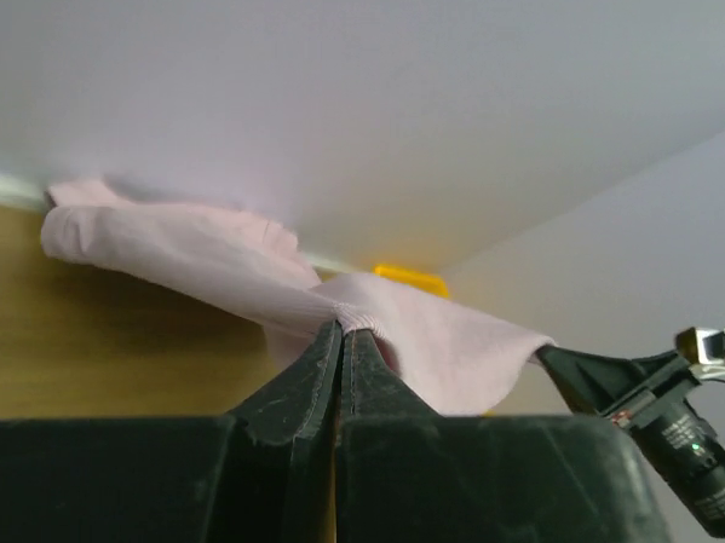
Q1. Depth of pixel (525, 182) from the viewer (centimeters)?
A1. Maybe 72.5 cm.

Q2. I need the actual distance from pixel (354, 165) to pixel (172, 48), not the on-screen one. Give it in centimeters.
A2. My estimate is 25.1 cm.

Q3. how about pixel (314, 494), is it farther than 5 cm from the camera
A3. Yes.

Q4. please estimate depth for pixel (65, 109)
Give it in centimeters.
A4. Depth: 39.2 cm.

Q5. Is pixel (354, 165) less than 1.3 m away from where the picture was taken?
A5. Yes.

